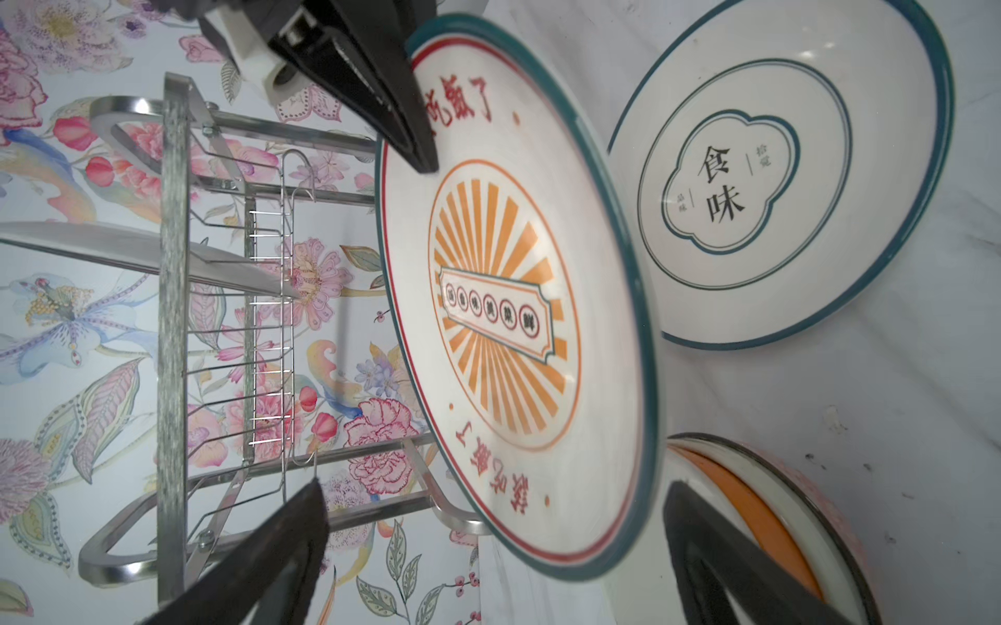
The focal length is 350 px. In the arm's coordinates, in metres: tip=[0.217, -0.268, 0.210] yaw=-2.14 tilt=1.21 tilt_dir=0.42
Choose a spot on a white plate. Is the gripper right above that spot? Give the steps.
White plate: pixel (780, 139)
Spot straight below the gripper: (598, 481)
Gap right in the picture ≈ -0.022 m, after correcting for the viewing angle (in raw pixels, the point is right of the landing spot)
Gap up in the picture ≈ 0.149 m
Picture right, in the arm's axes = (cos(yaw), sin(yaw)) = (cos(-2.14), sin(-2.14)) = (-0.539, -0.842)
Picture up, in the arm's axes = (-sin(yaw), cos(yaw)) = (0.842, -0.539)
Move = gap right × picture right + gap up × picture up = -0.022 × (-0.539, -0.842) + 0.149 × (0.842, -0.539) = (0.137, -0.062) m
New position = tip + move = (0.217, -0.268) + (0.137, -0.062) = (0.354, -0.330) m
Length of the move = √(0.137² + (-0.062)²) = 0.150 m
Lined up (within 0.02 m)? 0.150 ≥ 0.02, so no
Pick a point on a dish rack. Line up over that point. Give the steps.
Dish rack: pixel (203, 272)
Spot straight below the gripper: (598, 481)
Gap right in the picture ≈ -0.208 m
Gap up in the picture ≈ 0.083 m
Picture right, in the arm's axes = (cos(yaw), sin(yaw)) = (cos(-2.14), sin(-2.14)) = (-0.539, -0.842)
Picture up, in the arm's axes = (-sin(yaw), cos(yaw)) = (0.842, -0.539)
Move = gap right × picture right + gap up × picture up = -0.208 × (-0.539, -0.842) + 0.083 × (0.842, -0.539) = (0.182, 0.130) m
New position = tip + move = (0.217, -0.268) + (0.182, 0.130) = (0.399, -0.138) m
Length of the move = √(0.182² + 0.130²) = 0.224 m
Lined up to begin with (within 0.02 m)? 0.224 ≥ 0.02, so no
